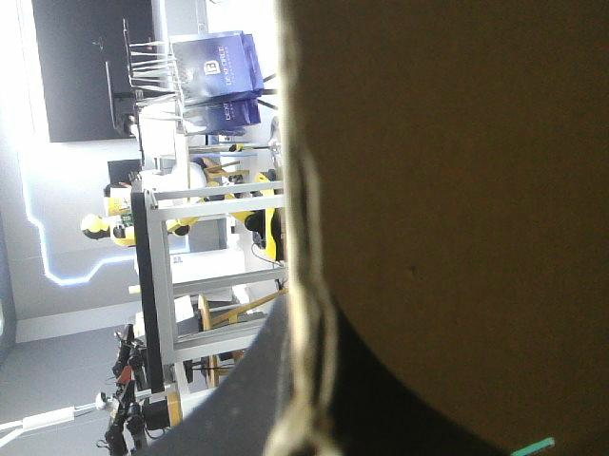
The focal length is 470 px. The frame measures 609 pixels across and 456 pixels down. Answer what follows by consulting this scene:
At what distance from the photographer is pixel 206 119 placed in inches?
120.55

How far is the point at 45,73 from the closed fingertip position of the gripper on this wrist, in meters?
5.336

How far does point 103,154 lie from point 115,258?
1152 mm

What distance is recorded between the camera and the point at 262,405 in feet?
0.232

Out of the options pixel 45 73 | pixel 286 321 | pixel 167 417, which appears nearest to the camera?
pixel 286 321

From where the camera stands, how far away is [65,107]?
476.2 cm

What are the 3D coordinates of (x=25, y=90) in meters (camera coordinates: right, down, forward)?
(-2.690, -1.117, 4.648)

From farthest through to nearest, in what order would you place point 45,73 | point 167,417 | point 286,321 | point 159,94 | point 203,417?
point 45,73 → point 159,94 → point 167,417 → point 286,321 → point 203,417

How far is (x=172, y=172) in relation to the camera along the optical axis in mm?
4397

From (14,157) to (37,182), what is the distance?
32.0cm

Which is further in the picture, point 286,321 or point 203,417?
point 286,321

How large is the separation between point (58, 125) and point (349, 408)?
5.369 m

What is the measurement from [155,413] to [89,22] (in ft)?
13.117

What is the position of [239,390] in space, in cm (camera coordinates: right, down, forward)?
(-1.0, 3.0, 7.6)

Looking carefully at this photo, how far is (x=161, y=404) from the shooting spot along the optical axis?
212.0cm

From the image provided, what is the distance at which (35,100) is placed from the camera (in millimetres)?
4672

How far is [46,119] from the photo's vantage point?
4.750 m

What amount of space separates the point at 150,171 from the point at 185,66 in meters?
1.642

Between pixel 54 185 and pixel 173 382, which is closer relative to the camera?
pixel 173 382

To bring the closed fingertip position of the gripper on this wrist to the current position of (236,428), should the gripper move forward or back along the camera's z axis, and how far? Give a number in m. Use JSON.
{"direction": "back", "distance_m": 0.056}

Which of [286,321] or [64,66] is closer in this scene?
[286,321]

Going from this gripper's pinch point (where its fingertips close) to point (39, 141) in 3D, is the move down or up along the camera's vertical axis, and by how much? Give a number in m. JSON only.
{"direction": "up", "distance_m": 0.673}

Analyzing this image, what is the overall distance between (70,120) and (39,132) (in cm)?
32.4

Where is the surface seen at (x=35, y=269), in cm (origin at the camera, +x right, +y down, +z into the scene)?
(-279.7, 68.6, 502.2)

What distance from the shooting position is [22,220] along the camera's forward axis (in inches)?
192.23

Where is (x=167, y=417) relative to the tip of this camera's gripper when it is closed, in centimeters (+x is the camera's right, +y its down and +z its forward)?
(-58.7, 91.2, 197.8)

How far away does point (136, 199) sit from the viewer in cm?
211.1
